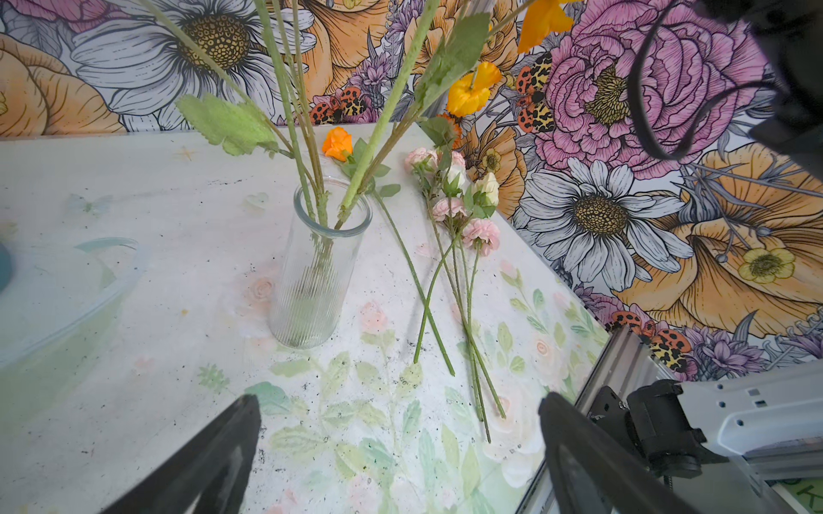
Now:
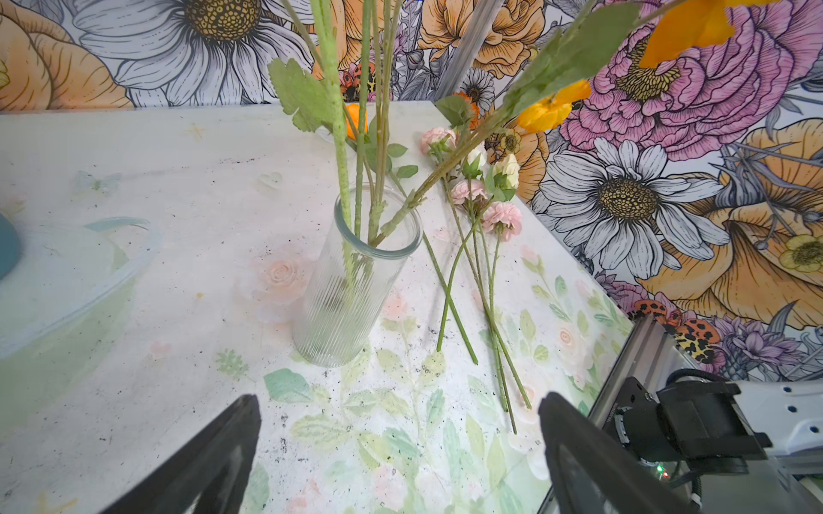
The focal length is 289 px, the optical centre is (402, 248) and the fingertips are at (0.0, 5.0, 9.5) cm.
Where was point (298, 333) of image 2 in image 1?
[278, 345]
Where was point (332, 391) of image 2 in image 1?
[311, 403]
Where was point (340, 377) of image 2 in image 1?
[318, 389]
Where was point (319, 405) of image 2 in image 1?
[298, 417]
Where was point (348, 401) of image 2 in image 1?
[326, 413]
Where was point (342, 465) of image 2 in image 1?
[319, 475]
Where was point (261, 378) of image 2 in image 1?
[241, 391]
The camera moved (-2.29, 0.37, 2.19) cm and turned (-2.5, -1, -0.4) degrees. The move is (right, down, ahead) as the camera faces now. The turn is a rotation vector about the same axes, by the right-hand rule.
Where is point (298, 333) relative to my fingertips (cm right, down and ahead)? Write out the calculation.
Same point in image 1: (278, 345)
Lens distortion: small
Corrected for the turn = (278, 345) rotated by (2.5, 1, 0.4) degrees = (285, 330)
Disparity in x = 285 − 298 = -13 px
Pixels from centre = 285 − 402 = -117 px
Depth = (focal length × move right − pixels from centre × move ahead) / disparity = (289 × (-2.29) − (-117) × 2.19) / (-13) = (-661.81 − (-256.23)) / (-13) = -405.58 / (-13) = 31.2 cm
Right of the camera ≈ -11.2 cm
Down from the camera ≈ 8.5 cm
From the fingertips = (right, down, depth) − fingertips = (-11.2, 8.5, 31.2) − (0.0, 5.0, 9.5) = (-11.2, 3.5, 21.7) cm
Between the fingers? no
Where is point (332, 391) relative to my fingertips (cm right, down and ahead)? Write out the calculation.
Same point in image 1: (311, 403)
Lens distortion: small
Corrected for the turn = (311, 403) rotated by (2.5, 1, 0.4) degrees = (317, 386)
Disparity in x = 317 − 332 = -15 px
Pixels from centre = 317 − 402 = -85 px
Depth = (focal length × move right − pixels from centre × move ahead) / disparity = (289 × (-2.29) − (-85) × 2.19) / (-15) = (-661.81 − (-186.15)) / (-15) = -475.66 / (-15) = 31.7 cm
Right of the camera ≈ -7.7 cm
Down from the camera ≈ 14.6 cm
From the fingertips = (right, down, depth) − fingertips = (-7.7, 14.6, 31.7) − (0.0, 5.0, 9.5) = (-7.7, 9.6, 22.2) cm
Between the fingers? no
